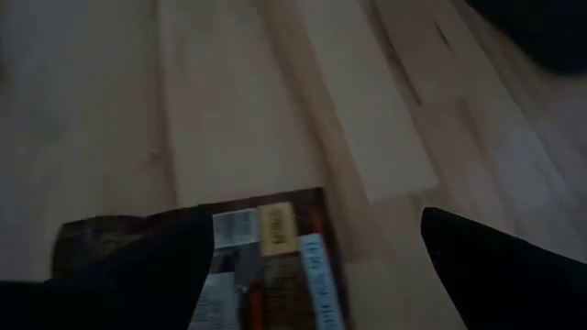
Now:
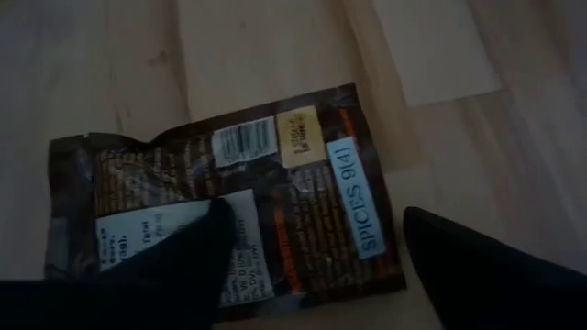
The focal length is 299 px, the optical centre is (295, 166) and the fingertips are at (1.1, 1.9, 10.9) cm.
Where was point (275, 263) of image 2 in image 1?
out of view
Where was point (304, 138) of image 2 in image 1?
[280, 231]
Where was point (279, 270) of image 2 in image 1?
out of view
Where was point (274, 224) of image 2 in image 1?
[250, 306]
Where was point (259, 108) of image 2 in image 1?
[241, 201]
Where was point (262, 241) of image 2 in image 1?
[239, 322]
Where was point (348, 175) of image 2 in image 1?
[315, 265]
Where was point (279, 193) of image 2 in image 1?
[256, 278]
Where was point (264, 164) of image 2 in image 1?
[246, 250]
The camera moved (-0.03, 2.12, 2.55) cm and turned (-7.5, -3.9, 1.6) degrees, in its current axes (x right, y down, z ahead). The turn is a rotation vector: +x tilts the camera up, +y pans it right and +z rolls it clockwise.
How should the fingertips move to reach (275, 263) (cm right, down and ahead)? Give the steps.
Match in image 1: out of view, so can't triangulate
Depth by eye ≈ 10.0 cm
Right of the camera = (x - centre x) × depth / focal length = (275 - 295) × 10.0 / 299 = -0.7 cm
Down from the camera = (y - centre y) × depth / focal length = (263 - 166) × 10.0 / 299 = 3.2 cm
From the fingertips = (right, down, depth) - fingertips = (-0.7, 3.2, 10.0) - (1.1, 1.9, 10.9) = (-1.8, 1.3, -0.9) cm
Between the fingers? maybe
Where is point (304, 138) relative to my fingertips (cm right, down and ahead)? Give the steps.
Match in image 1: (280, 231)
Lens distortion: small
Corrected for the turn = (280, 231) rotated by (7.5, 3.9, -1.6) degrees = (302, 191)
Parallax in y = 191 - 138 = 53 px
Pixels from centre = 191 - 166 = 25 px
Depth = (focal length × move down - pixels from centre × move ahead) / parallax = (299 × 2.12 - 25 × 2.55) / 53 = (633.88 - 63.75) / 53 = 570.13 / 53 = 10.8 cm
Right of the camera = (x - centre x) × depth / focal length = (304 - 295) × 10.8 / 299 = 0.3 cm
Down from the camera = (y - centre y) × depth / focal length = (138 - 166) × 10.8 / 299 = -1.0 cm
From the fingertips = (right, down, depth) - fingertips = (0.3, -1.0, 10.8) - (1.1, 1.9, 10.9) = (-0.8, -2.9, -0.1) cm
Between the fingers? no
